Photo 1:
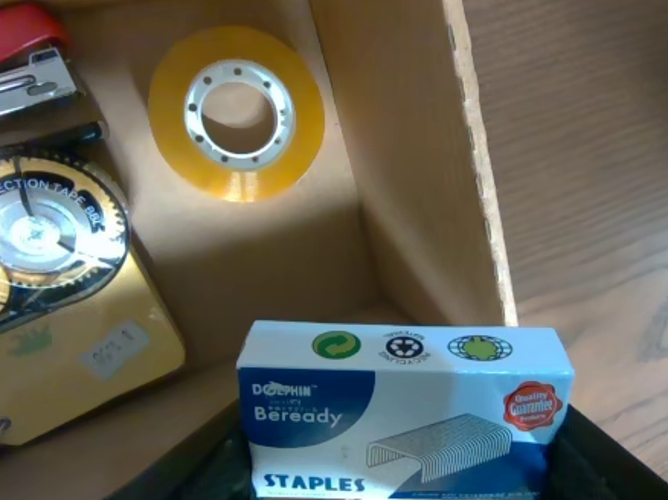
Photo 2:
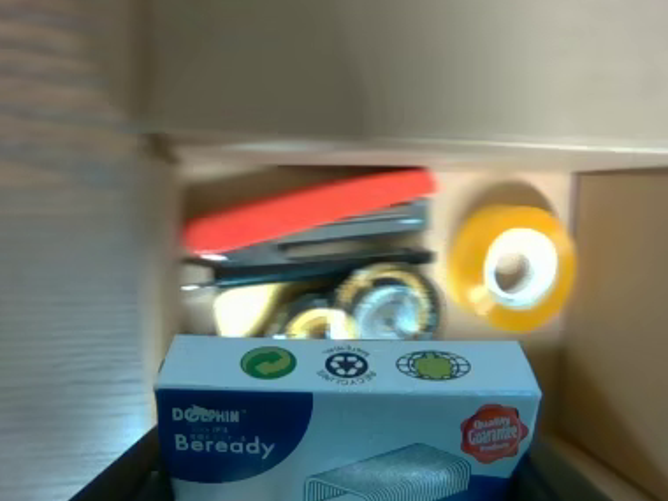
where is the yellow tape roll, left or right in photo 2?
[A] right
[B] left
A
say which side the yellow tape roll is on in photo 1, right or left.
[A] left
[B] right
A
